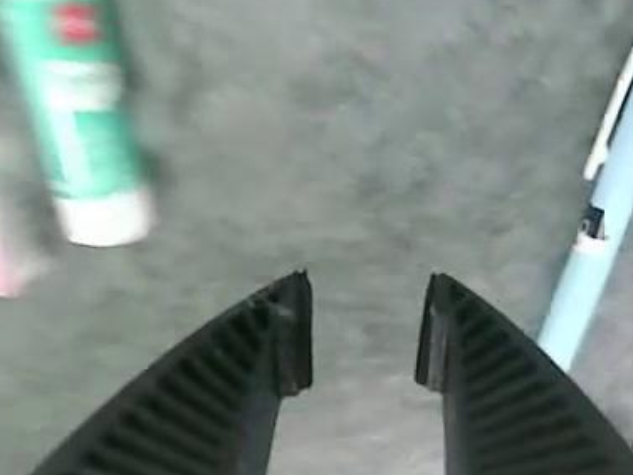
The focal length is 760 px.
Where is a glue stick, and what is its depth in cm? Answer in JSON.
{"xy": [52, 56], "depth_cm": 16.8}
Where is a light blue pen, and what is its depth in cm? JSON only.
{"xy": [623, 165], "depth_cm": 19.4}
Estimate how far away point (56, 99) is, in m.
0.172
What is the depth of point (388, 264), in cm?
21.0
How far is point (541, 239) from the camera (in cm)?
20.8
